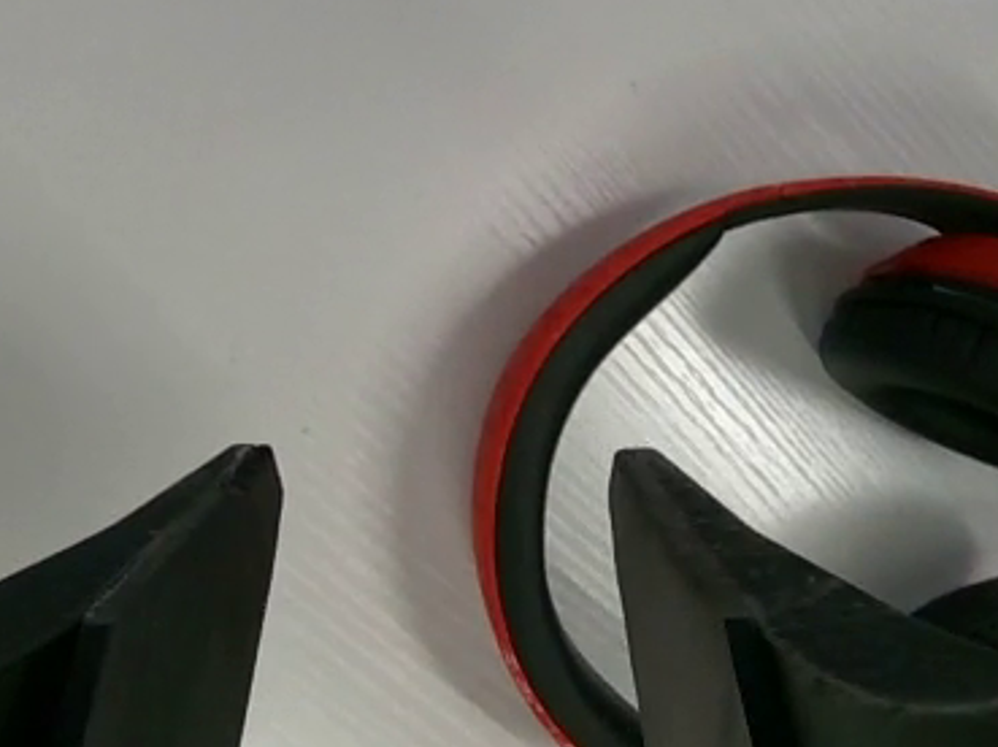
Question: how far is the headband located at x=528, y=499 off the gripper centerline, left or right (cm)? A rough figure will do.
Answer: 2 cm right

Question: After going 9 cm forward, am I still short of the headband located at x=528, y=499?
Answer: No

